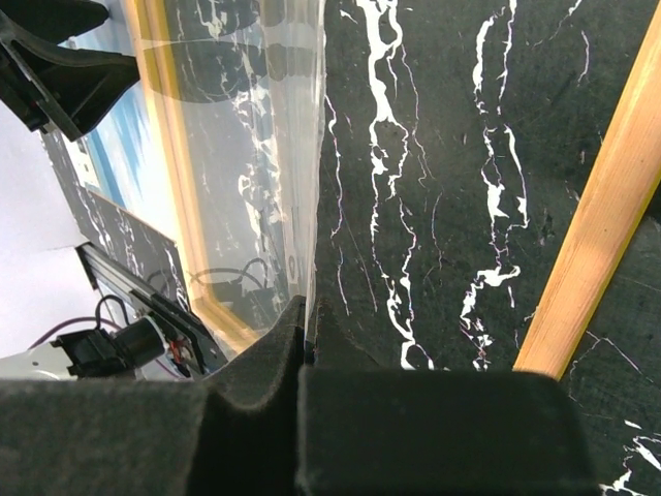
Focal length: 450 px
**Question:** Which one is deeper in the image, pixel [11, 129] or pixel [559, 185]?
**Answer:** I think pixel [11, 129].

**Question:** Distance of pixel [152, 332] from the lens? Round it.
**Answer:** Approximately 64 centimetres.

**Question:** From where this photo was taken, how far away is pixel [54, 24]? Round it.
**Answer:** Its depth is about 34 centimetres.

